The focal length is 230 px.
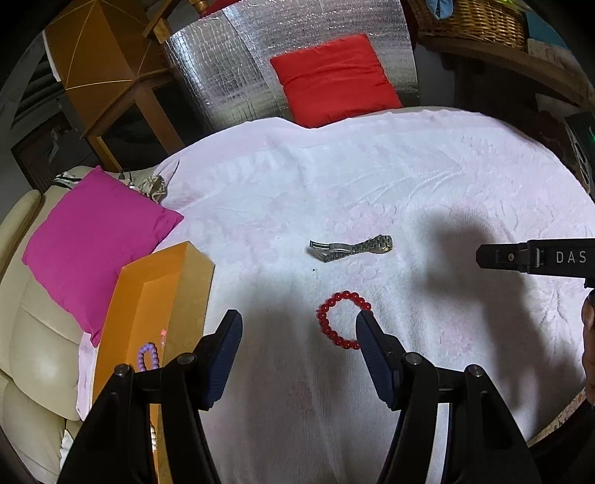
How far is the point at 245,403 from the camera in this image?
20.0 centimetres

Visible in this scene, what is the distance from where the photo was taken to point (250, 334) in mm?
249

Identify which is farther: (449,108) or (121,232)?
(449,108)

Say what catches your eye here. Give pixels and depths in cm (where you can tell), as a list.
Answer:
- metal watch [351,247]: 27.6 cm
- pale bedspread [372,178]: 34.5 cm
- red bead bracelet [340,319]
- orange box [148,298]: 35.1 cm

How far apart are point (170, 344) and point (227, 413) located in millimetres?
98

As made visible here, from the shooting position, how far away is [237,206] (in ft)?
1.416

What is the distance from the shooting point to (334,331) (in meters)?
0.220

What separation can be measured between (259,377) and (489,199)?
386mm

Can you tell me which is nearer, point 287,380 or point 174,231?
point 287,380

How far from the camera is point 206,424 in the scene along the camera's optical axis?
0.196m

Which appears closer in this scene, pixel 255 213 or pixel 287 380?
pixel 287 380

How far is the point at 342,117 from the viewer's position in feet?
2.126

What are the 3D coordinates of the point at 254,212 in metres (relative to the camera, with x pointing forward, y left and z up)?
(0.394, 0.075, 0.076)

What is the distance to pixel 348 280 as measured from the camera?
9.99 inches

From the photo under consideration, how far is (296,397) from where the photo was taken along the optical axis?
0.191 metres

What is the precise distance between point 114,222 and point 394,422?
617 millimetres

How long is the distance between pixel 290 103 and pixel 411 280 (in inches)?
29.63

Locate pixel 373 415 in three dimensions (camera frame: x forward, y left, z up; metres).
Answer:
(0.159, -0.068, -0.142)
